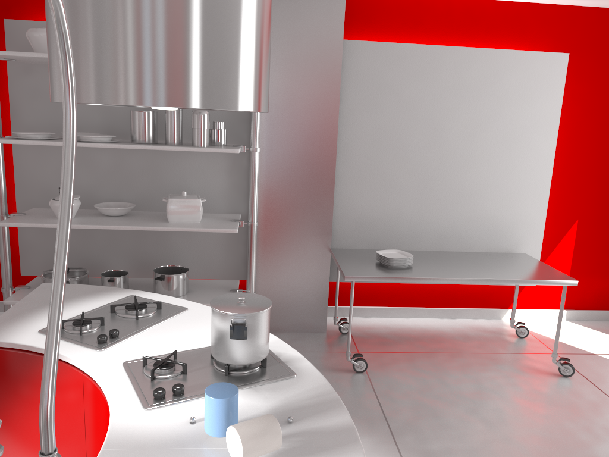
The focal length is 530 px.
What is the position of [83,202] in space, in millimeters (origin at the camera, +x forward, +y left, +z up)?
(3844, 1610, 193)

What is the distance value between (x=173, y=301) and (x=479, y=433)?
6.07 feet

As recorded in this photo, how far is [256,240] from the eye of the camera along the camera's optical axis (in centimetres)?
368

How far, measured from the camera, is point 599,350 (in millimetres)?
4060

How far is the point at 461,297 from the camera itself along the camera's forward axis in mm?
4562

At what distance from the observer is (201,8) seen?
1.32m

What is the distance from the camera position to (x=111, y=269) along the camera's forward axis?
3.96 metres

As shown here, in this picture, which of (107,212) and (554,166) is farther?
(554,166)

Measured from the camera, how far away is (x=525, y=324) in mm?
4516

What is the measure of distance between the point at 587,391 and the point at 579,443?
0.67 m

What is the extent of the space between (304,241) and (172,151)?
117 centimetres

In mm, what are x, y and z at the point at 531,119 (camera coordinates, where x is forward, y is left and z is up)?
(3980, -1712, 824)

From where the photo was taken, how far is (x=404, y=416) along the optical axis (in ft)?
9.88

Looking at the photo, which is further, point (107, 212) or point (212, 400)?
point (107, 212)

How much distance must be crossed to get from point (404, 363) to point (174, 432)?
264cm

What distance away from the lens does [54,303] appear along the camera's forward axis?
19.6 inches

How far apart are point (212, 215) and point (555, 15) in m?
3.08

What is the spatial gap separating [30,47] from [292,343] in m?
2.76

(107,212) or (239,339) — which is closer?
(239,339)

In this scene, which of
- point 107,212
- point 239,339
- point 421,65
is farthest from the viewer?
point 421,65

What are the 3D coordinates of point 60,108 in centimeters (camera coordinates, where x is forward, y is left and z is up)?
(370, 171, 84)

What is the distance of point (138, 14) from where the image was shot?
1.28 meters

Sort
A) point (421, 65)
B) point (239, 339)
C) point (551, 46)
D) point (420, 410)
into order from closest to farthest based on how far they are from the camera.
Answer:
point (239, 339) → point (420, 410) → point (421, 65) → point (551, 46)
